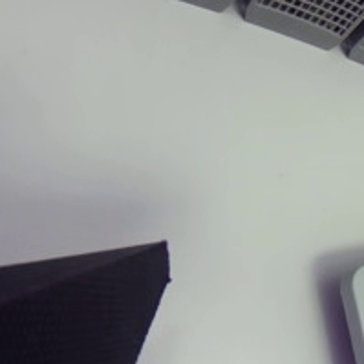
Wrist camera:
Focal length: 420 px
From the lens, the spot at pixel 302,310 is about 229mm away.
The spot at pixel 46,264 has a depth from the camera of 72mm.
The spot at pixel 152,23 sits 281mm from the camera.
